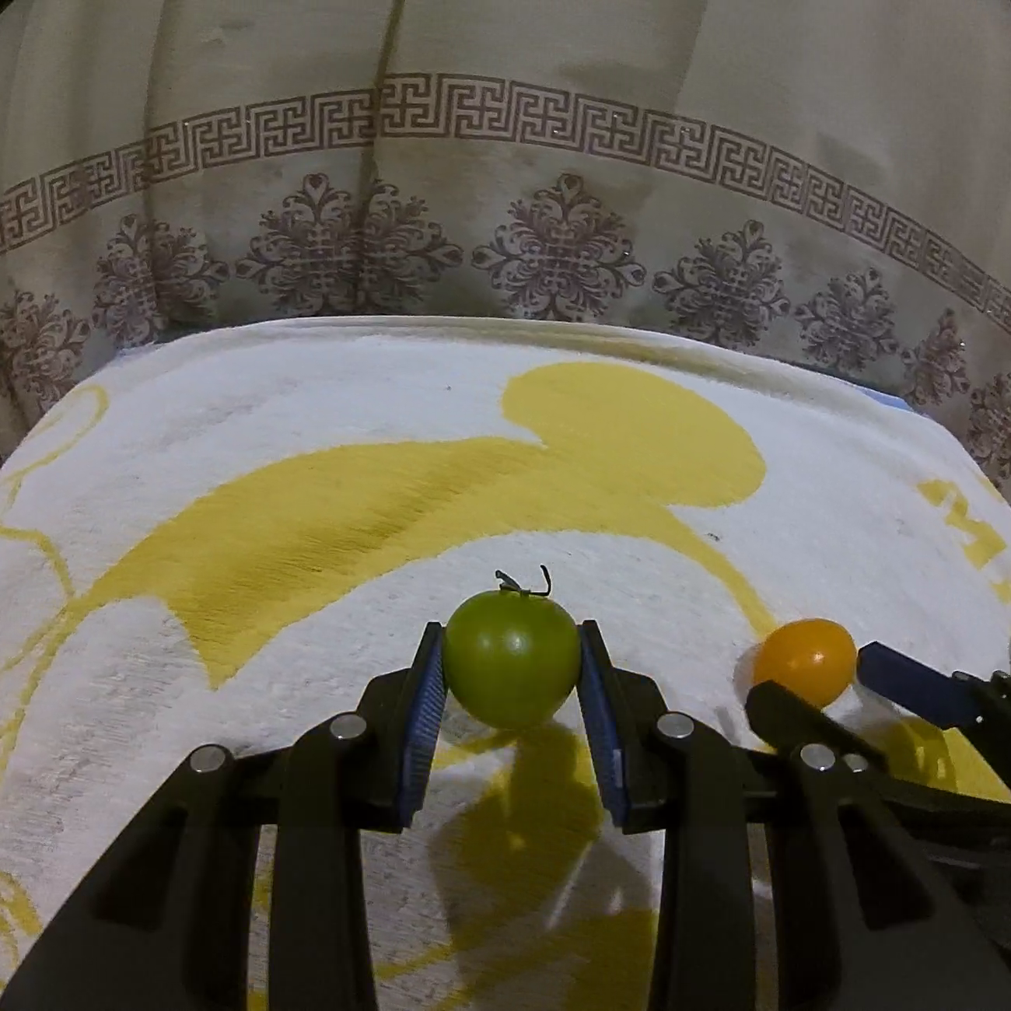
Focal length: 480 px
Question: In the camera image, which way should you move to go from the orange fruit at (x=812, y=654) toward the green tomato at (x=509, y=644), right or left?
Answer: left

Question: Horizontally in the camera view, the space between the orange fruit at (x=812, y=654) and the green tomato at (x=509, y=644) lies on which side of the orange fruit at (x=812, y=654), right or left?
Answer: left

